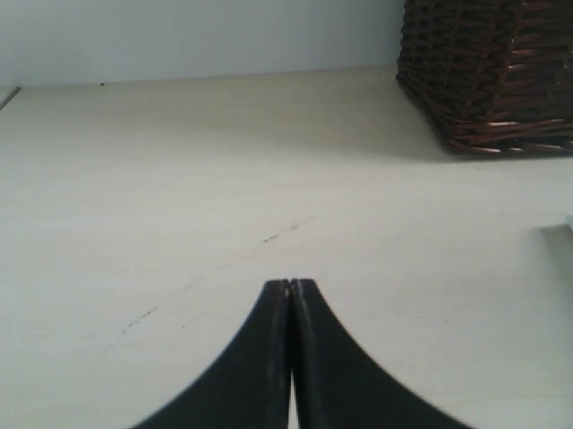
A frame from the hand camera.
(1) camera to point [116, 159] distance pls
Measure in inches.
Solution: About 19.4 in from the camera.
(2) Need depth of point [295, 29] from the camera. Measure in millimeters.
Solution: Close to 635 mm.
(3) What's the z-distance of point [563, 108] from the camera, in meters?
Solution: Around 0.430 m.
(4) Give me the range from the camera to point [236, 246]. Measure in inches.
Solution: I'd say 14.8 in.
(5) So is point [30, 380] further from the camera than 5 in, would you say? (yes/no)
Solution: Yes.
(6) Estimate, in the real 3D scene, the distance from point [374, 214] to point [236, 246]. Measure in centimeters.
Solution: It comes to 12.9 cm.
